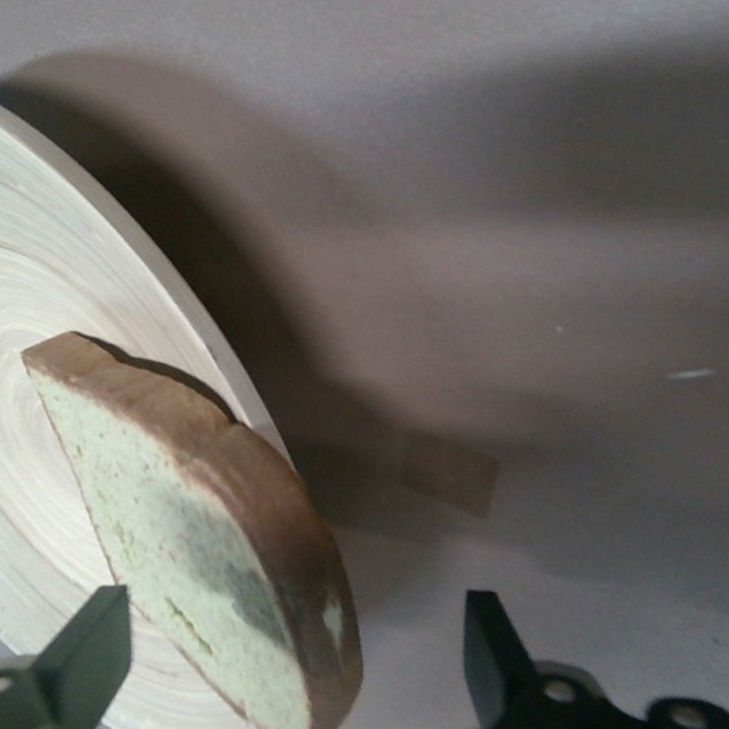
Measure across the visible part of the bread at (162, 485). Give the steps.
True span: about 14.9 cm
Edge pixels: (30, 349), (359, 686)
Apparent span = sqrt((359 - 30)^2 + (686 - 349)^2) = 471 px
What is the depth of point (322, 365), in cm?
19.0
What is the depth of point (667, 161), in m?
0.123
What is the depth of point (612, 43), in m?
0.119
